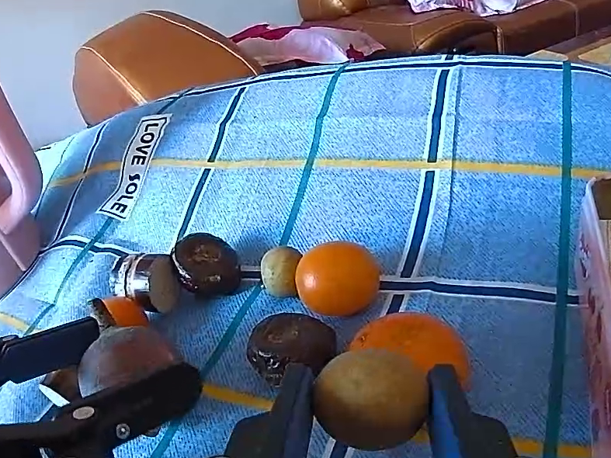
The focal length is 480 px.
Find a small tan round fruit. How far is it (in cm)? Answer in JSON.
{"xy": [369, 397], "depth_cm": 10.7}
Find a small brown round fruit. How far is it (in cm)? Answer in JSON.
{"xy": [206, 264], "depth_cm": 24.7}
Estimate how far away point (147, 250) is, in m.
0.304
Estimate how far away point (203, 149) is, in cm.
32.9
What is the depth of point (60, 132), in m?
1.833
